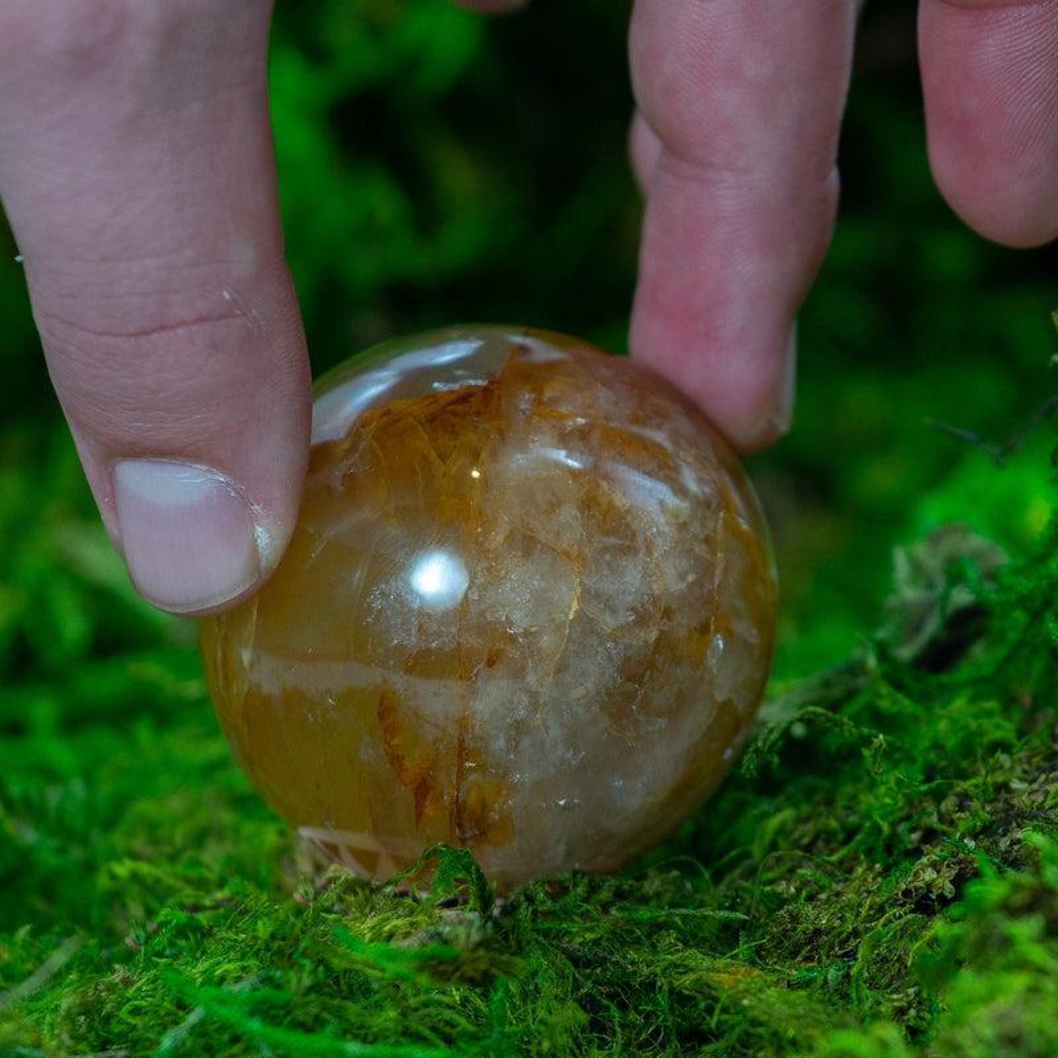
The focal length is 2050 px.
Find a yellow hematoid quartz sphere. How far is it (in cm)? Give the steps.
Position in the image: (500, 612)
Edges: (314, 839), (675, 394)
Apparent size = √((675 − 314)² + (839 − 394)²) = 573 px
True size ≈ 5.6 cm
Distance = focal length × true size / apparent size = 2050 × 5.6 / 573 = 20.0 cm
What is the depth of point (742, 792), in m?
0.23
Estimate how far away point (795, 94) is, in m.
0.24
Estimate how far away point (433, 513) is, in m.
0.20
